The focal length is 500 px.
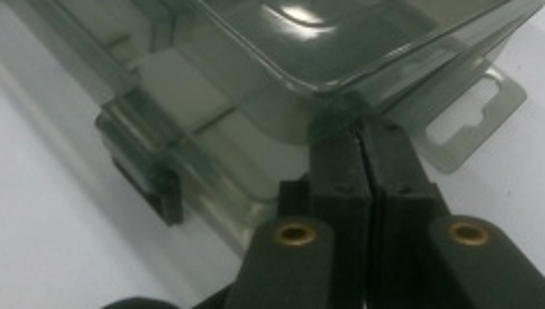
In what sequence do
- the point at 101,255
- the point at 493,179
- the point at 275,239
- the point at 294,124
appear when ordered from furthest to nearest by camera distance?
the point at 493,179
the point at 101,255
the point at 294,124
the point at 275,239

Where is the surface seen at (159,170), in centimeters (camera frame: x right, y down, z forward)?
(-2.3, 0.3, 10.2)

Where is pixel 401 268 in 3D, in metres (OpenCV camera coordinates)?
(0.020, 0.018, 0.078)

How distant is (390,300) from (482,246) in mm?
19

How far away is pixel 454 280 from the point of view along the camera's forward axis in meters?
0.062

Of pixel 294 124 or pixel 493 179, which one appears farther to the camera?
pixel 493 179

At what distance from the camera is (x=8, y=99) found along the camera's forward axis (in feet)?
0.529

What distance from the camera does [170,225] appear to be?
13.9 cm

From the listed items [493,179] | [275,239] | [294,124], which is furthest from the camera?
[493,179]

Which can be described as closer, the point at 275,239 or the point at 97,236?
the point at 275,239

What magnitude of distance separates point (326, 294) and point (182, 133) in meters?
0.051

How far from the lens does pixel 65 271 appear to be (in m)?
0.134

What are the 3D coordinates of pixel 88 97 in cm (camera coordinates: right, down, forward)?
(-5.9, -1.9, 16.4)

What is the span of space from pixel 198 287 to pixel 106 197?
3.8 centimetres

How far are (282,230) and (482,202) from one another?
0.105m

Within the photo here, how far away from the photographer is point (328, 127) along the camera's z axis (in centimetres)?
9.7

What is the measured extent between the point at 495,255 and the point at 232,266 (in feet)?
0.277

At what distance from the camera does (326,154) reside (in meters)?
0.092

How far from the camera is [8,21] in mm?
179

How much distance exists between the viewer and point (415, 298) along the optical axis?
0.256 ft

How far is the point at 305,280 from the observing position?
63 millimetres

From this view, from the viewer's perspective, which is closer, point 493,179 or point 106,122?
point 106,122
